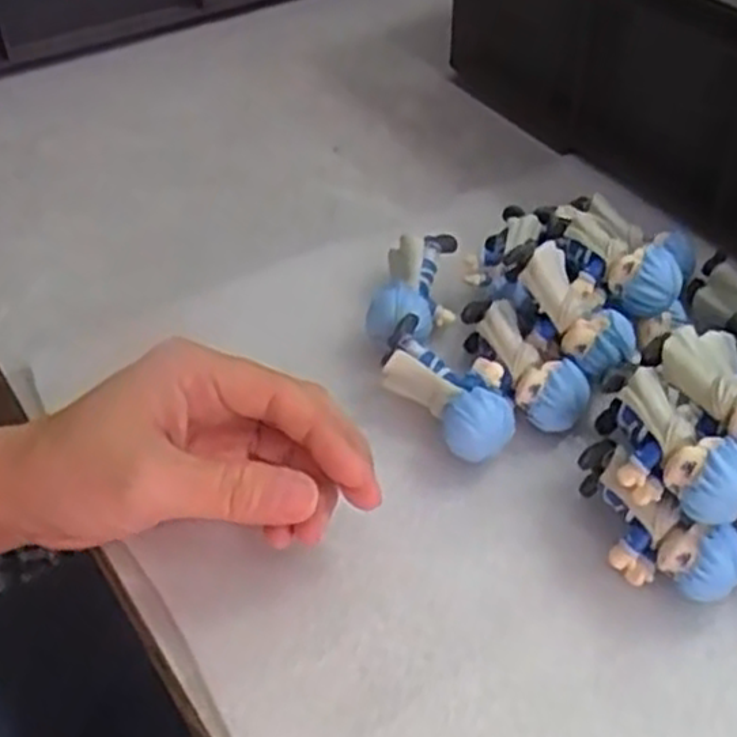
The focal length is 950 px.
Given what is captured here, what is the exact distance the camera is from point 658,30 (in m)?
0.439

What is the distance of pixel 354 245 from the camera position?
471 millimetres

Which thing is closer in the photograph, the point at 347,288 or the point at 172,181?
the point at 347,288

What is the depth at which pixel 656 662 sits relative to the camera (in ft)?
1.023

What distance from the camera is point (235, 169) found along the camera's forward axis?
1.773 feet

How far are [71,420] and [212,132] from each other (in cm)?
29.3

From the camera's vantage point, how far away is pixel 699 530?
0.312 m

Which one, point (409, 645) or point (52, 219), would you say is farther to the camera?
point (52, 219)

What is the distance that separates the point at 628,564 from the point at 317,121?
1.147 ft

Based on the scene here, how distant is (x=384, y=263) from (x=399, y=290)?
52 mm

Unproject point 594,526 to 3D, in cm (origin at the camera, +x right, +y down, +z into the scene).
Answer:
(8.2, 5.7, 34.7)

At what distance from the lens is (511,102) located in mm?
556

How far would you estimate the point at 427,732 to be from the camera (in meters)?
0.296

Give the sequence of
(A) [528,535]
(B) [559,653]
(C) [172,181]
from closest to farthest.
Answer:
(B) [559,653]
(A) [528,535]
(C) [172,181]

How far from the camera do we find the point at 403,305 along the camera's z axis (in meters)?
0.401

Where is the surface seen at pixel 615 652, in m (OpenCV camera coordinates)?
(0.081, 0.092, 0.315)

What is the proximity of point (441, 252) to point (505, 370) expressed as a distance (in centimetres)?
8.4

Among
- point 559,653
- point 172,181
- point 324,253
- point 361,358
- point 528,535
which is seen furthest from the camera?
point 172,181

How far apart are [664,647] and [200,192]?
34.0 centimetres

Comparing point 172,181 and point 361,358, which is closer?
point 361,358

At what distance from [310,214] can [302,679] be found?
264mm

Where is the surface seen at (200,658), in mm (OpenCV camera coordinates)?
(-53, 92, 315)

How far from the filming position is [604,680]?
308mm
